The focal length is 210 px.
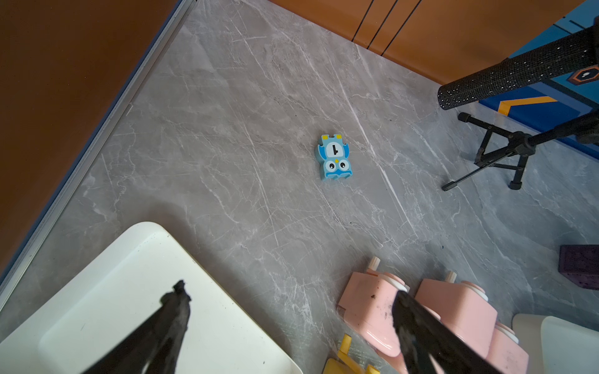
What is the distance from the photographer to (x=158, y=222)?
282 mm

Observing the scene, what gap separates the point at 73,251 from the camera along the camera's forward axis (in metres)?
0.256

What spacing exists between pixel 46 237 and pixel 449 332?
398mm

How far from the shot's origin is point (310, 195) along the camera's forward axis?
33.4 cm

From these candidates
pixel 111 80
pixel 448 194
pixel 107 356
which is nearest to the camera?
pixel 107 356

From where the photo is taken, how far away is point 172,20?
1.319 ft

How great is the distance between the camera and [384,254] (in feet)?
1.099

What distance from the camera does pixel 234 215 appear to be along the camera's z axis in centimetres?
30.3

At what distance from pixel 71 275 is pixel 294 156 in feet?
1.046

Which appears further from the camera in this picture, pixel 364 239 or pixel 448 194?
pixel 448 194

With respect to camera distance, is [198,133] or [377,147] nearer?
[198,133]

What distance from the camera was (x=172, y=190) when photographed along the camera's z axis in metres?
0.295

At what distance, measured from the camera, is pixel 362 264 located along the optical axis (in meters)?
0.324

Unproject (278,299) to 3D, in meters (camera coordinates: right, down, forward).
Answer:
(-0.021, 0.148, 0.287)

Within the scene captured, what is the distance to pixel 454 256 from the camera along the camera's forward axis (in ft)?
1.178

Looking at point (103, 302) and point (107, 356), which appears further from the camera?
point (103, 302)

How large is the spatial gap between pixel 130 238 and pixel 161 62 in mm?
262

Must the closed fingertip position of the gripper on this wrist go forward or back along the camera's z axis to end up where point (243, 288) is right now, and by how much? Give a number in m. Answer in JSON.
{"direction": "forward", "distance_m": 0.187}

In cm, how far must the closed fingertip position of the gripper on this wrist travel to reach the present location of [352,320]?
19.5

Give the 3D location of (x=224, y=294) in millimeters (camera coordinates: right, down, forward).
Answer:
(-81, 121, 246)

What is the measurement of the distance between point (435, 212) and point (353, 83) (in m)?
0.269

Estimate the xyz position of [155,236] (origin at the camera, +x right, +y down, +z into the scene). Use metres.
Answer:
(-0.181, 0.065, 0.275)

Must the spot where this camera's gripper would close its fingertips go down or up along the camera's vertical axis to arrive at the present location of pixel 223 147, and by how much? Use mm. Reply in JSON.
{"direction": "up", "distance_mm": 103}

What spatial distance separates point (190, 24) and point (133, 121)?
196 mm

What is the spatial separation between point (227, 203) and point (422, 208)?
0.331 meters

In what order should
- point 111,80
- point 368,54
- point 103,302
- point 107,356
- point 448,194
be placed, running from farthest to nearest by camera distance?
point 368,54 > point 448,194 > point 111,80 > point 103,302 > point 107,356

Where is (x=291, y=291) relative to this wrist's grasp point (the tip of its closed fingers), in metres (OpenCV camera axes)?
(-0.004, 0.091, 0.198)
